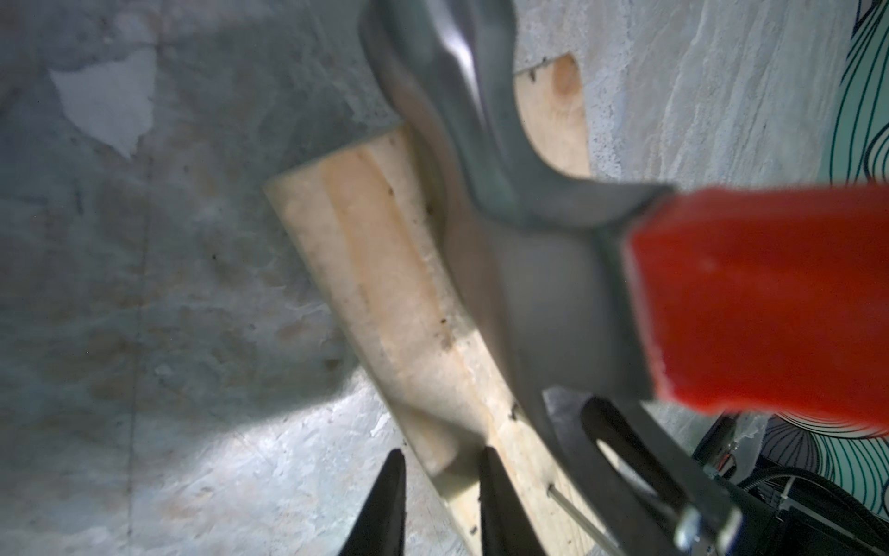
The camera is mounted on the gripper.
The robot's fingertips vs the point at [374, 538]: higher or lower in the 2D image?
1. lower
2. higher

2

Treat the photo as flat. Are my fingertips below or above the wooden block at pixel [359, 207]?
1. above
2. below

2

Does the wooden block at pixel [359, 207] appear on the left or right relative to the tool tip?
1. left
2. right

1

